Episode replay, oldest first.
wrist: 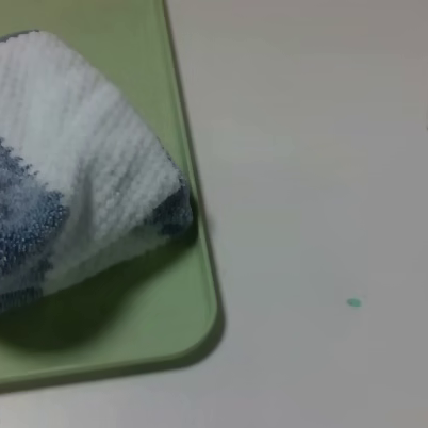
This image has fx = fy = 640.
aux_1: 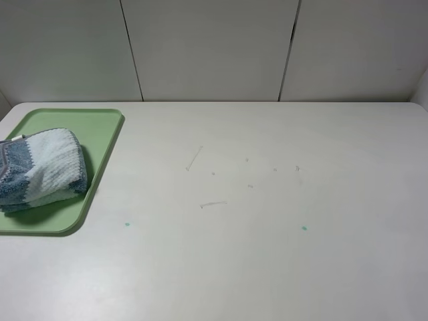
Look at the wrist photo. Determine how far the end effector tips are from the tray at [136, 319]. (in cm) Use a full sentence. The gap from the gripper tips to the tray at [136, 319] is around 28.2 centimeters.
